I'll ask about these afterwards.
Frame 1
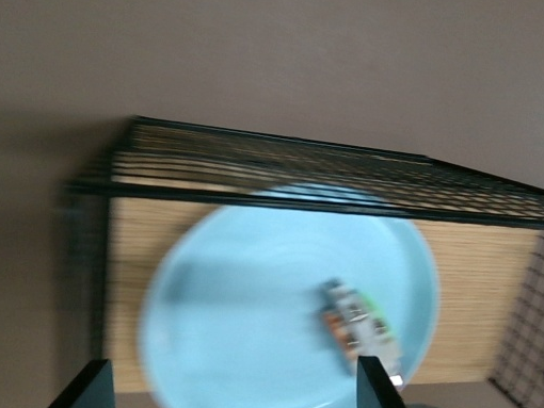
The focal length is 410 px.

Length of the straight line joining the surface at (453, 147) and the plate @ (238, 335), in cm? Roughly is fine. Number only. 32
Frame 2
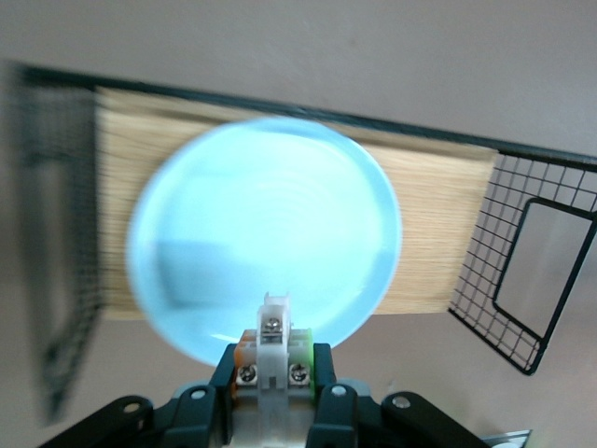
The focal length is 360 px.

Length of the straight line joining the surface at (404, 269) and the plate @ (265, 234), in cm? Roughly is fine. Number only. 13
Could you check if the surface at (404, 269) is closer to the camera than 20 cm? no
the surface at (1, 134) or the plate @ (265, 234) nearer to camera plate @ (265, 234)
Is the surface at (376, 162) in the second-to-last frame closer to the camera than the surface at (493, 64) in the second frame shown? yes
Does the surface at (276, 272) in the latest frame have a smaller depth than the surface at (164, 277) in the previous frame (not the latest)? no
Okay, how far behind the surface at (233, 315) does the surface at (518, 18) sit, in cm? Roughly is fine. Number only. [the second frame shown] 15
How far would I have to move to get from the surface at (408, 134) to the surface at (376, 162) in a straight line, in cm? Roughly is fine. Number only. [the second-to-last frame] 7
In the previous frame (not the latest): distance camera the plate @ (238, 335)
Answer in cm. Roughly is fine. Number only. 27
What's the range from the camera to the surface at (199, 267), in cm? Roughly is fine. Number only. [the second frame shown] 26
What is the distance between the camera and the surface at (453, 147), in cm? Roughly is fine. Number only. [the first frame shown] 45
